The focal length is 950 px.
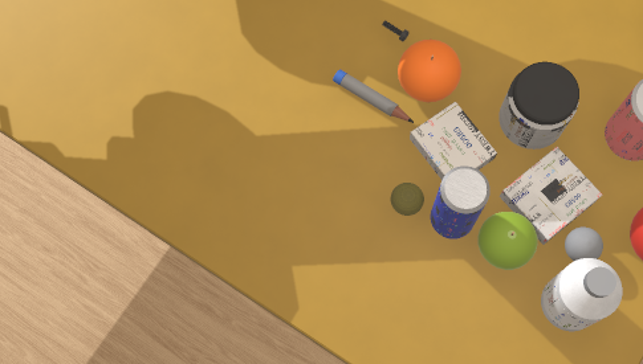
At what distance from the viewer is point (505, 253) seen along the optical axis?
1.080m

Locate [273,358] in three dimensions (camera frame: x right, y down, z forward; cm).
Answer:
(-9.7, 35.7, 193.3)

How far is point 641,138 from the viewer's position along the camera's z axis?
1.088m

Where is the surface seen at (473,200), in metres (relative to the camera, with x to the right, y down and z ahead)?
(0.162, 0.020, 1.018)

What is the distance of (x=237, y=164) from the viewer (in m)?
1.175

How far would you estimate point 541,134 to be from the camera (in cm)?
111.1

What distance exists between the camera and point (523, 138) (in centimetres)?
113.9

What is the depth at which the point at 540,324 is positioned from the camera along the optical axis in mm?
1113

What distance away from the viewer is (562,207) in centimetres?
112.2

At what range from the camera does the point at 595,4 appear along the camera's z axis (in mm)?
1223
